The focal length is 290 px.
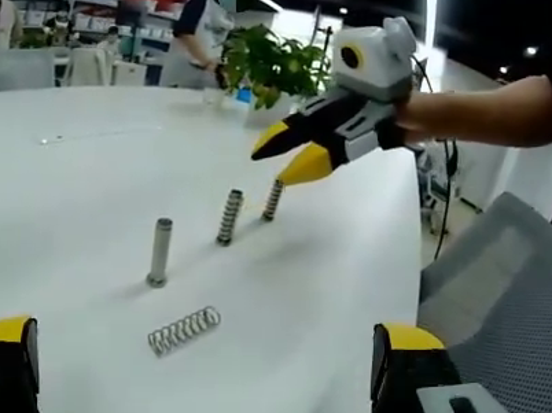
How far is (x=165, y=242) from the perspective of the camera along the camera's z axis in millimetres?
192

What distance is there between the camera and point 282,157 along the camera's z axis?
642mm

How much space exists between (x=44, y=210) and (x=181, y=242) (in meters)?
0.15

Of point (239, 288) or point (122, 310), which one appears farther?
point (239, 288)

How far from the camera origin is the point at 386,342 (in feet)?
0.32

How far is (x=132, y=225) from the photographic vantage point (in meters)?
0.26

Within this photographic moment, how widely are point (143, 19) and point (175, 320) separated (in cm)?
416.0

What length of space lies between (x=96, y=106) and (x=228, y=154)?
0.43m

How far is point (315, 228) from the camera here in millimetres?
382

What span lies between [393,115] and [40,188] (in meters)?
0.39

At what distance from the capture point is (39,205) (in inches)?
9.03

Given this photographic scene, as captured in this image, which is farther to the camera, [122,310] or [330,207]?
[330,207]

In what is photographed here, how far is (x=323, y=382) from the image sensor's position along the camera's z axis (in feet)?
0.58

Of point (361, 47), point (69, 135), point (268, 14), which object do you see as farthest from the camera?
point (268, 14)

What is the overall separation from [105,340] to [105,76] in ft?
9.44

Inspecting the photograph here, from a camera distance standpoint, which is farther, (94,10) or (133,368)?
(94,10)

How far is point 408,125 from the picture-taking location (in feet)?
0.90

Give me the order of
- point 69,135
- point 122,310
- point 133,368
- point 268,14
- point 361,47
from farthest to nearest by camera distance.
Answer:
point 268,14 > point 69,135 > point 361,47 > point 122,310 > point 133,368

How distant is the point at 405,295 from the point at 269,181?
28.0 cm

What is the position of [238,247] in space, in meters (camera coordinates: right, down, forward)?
(-0.038, 0.042, 0.291)

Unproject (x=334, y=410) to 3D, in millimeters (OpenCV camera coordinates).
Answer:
(47, 135, 158)

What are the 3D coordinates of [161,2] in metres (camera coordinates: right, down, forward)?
(-1.886, -3.738, 4.008)

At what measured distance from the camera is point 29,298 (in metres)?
0.14
